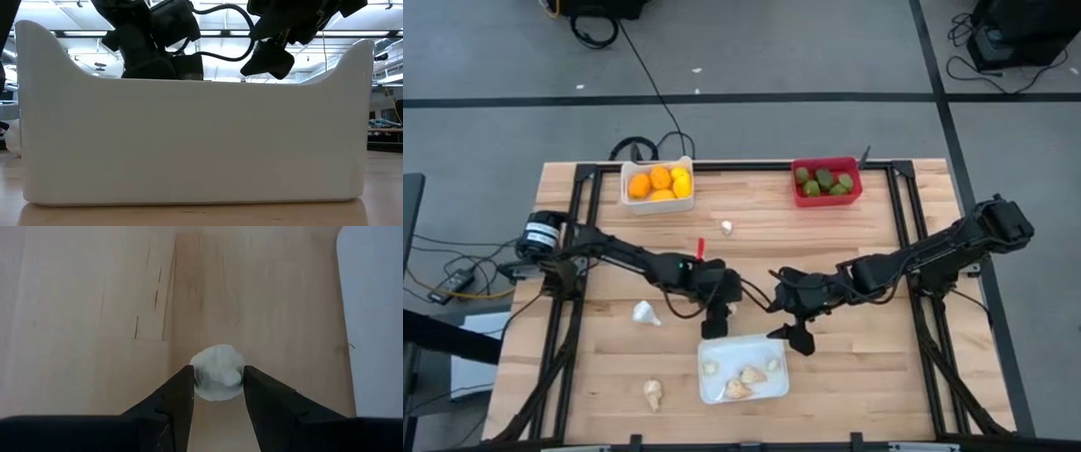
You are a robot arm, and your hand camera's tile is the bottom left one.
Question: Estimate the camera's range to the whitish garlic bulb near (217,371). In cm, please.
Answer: About 11.1 centimeters.

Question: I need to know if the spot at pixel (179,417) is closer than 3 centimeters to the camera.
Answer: Nope.

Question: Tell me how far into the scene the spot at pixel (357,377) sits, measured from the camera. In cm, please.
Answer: About 13.1 centimeters.

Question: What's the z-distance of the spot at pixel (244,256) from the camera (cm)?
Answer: About 13.7 centimeters.

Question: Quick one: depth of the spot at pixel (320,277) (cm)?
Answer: About 14.0 centimeters.

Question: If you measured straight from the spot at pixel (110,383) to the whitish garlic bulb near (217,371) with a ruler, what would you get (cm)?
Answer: About 6.5 centimeters.

